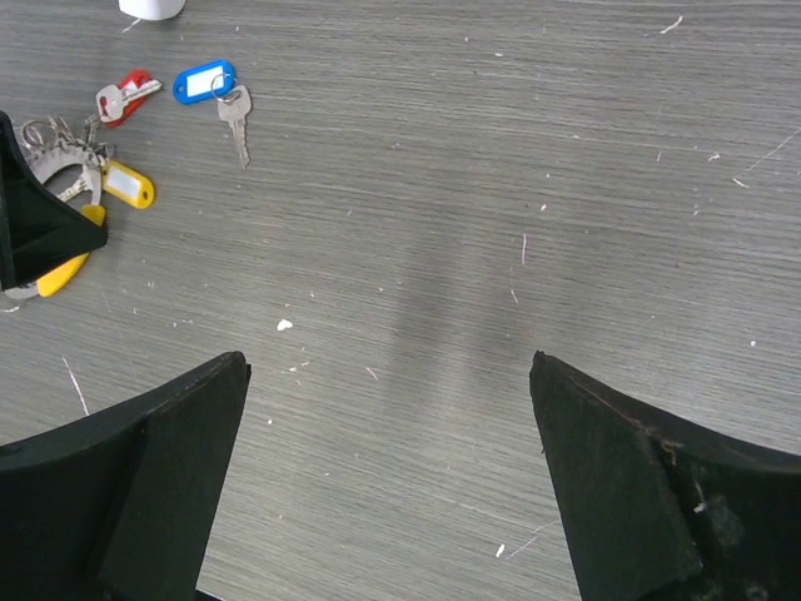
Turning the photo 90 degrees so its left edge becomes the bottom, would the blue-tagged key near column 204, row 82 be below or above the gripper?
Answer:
below
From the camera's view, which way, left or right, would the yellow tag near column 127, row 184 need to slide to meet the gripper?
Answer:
right
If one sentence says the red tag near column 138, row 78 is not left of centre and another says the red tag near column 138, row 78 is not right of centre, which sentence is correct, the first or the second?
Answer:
the second
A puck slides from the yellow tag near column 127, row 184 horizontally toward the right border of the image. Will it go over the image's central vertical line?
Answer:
yes
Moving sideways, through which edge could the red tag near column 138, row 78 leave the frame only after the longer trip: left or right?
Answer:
right
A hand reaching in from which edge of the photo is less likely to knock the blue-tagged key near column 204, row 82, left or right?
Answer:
right
